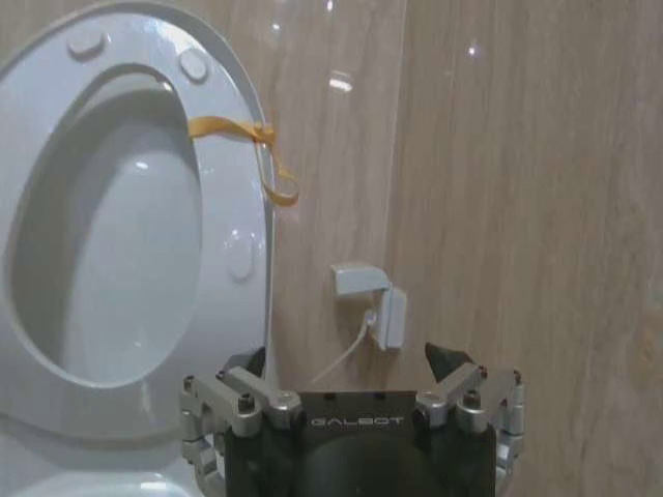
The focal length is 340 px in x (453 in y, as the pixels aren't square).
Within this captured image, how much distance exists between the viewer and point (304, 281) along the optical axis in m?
0.77

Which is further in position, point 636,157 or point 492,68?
point 492,68

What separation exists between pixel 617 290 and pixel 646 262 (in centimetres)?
3.0

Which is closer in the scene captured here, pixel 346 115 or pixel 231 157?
pixel 231 157

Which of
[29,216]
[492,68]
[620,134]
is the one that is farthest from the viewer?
[492,68]

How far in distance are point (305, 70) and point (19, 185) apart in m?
0.57

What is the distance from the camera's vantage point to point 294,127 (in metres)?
0.78

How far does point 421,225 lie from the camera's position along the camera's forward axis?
2.405 feet

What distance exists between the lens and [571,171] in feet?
1.25

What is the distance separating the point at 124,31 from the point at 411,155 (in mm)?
603

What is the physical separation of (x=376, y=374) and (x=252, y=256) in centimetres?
47.4

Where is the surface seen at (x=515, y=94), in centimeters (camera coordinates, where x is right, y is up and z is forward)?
(26.5, 17.5, 48.6)

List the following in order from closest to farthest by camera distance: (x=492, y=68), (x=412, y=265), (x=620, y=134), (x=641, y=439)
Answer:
(x=641, y=439), (x=620, y=134), (x=492, y=68), (x=412, y=265)

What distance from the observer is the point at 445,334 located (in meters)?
0.60

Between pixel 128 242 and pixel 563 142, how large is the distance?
1.885 feet

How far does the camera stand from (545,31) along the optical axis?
44.2cm

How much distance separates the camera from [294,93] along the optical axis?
2.578ft

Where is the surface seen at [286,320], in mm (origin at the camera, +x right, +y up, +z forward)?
(-111, -115, 762)

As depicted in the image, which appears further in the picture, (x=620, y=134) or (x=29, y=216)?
(x=29, y=216)

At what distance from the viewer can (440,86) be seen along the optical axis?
2.329ft

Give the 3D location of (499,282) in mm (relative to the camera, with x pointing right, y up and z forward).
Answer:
(237, -31, 478)

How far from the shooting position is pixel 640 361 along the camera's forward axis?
0.961ft

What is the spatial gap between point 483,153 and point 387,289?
284mm
